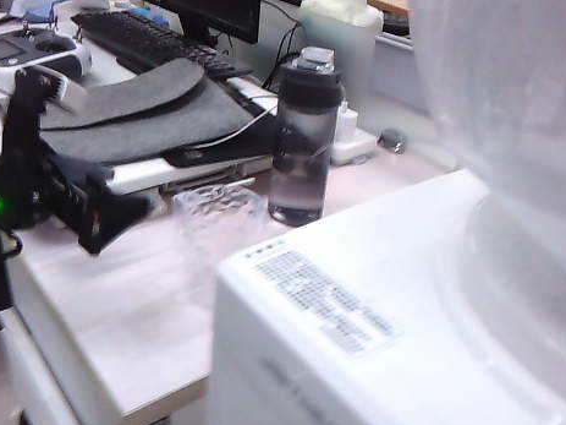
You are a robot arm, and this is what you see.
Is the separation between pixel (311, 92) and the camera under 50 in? yes
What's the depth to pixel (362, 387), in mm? 197 mm
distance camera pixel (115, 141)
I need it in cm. 68 cm
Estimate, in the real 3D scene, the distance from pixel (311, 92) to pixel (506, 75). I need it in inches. 18 in
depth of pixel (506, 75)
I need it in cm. 17 cm
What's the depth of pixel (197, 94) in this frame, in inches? 31 in
